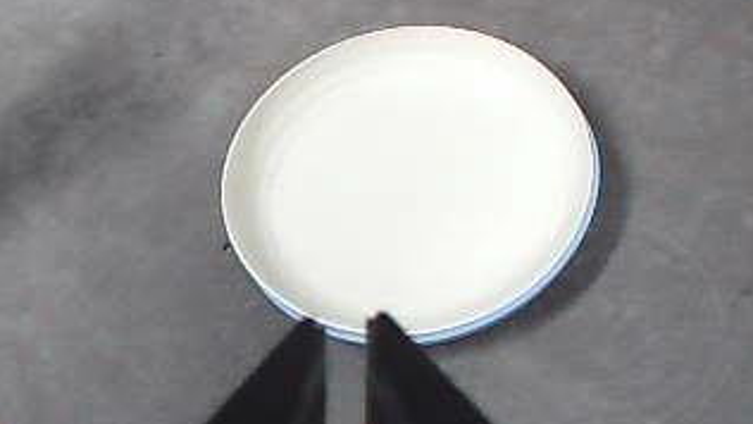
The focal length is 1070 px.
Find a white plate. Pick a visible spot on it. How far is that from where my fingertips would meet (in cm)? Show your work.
Where the fingertips would meet: pixel (349, 352), depth ≈ 12.3 cm
White plate: pixel (408, 179), depth ≈ 59.6 cm
Ahead = object depth − fingertip depth = 59.6 − 12.3 = 47.3 cm
Right of the fingertips ≈ 3.7 cm
Down from the fingertips ≈ 1.8 cm
Straight-line distance = √(ahead² + right² + down²) = √(47.3² + 3.7² + 1.8²) = 47.5 cm
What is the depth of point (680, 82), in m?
0.604
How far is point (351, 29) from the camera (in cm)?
70.1
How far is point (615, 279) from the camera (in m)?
0.533
